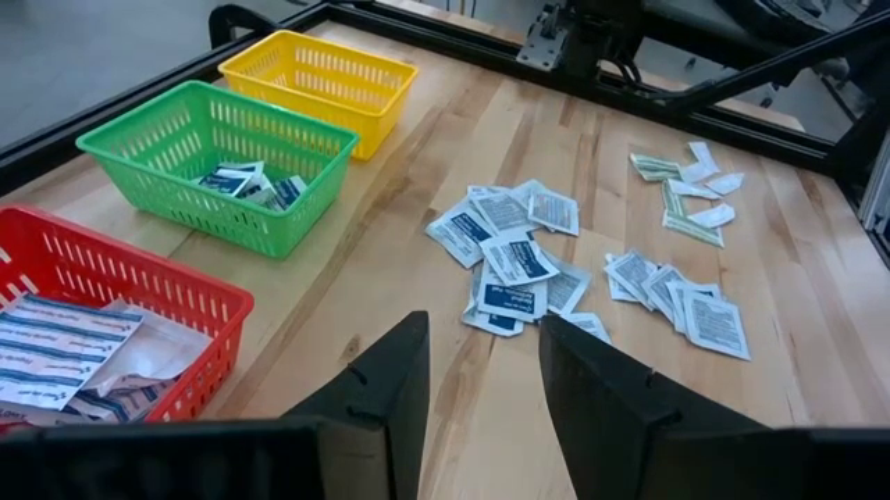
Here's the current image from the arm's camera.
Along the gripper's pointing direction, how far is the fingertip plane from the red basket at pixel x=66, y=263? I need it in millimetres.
138 mm

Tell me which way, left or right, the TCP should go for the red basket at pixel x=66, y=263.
left

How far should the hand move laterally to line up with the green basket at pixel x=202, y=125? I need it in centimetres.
21.8 cm to the left

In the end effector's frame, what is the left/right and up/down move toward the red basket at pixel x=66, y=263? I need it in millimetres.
228 mm to the left and 36 mm down

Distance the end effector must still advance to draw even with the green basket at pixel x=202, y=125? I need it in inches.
11.5 in

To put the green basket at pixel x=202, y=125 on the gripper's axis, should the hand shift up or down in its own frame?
up

